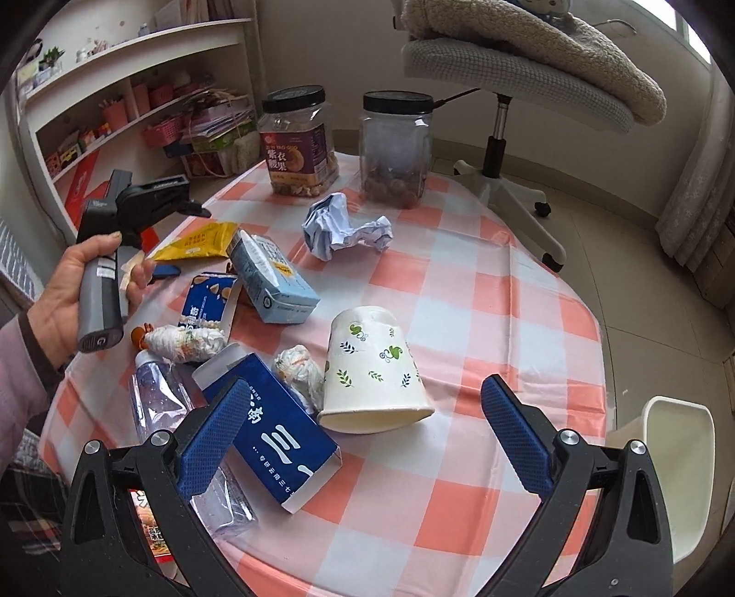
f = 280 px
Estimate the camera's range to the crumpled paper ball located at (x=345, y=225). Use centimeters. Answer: 30.3 centimeters.
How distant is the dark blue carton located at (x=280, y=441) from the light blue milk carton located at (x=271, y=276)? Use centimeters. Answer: 13.8 centimeters.
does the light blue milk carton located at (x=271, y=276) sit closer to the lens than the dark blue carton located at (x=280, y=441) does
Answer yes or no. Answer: No.
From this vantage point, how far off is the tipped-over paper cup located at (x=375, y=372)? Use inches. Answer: 7.0 inches.
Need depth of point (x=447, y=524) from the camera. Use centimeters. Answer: 15.3 centimeters.
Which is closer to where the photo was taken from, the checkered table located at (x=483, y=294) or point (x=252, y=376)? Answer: Point (x=252, y=376).
